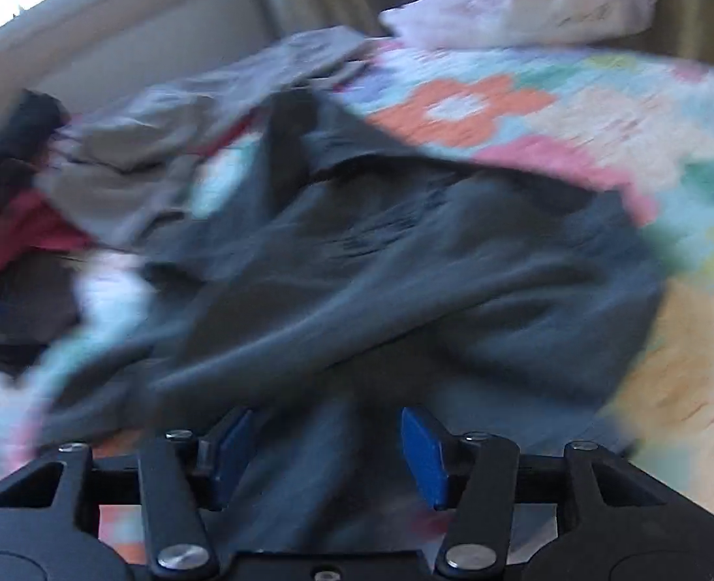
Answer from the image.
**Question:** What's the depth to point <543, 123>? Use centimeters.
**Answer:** 38.9

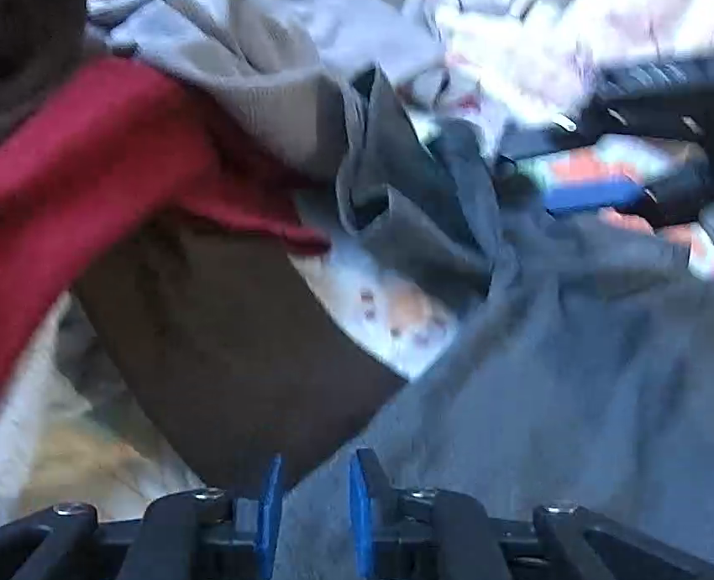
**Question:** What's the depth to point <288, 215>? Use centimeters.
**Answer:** 30.7

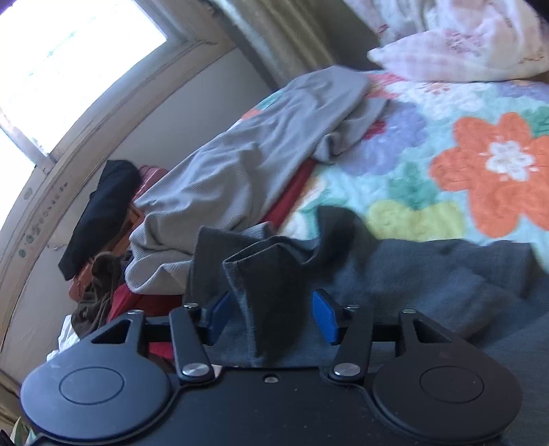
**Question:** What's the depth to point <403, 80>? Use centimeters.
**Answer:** 32.5

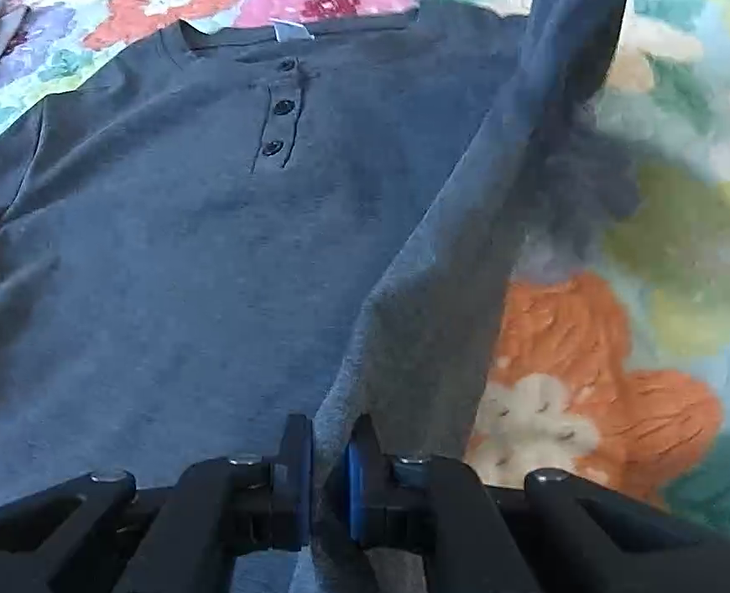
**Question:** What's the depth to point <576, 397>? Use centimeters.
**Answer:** 25.3

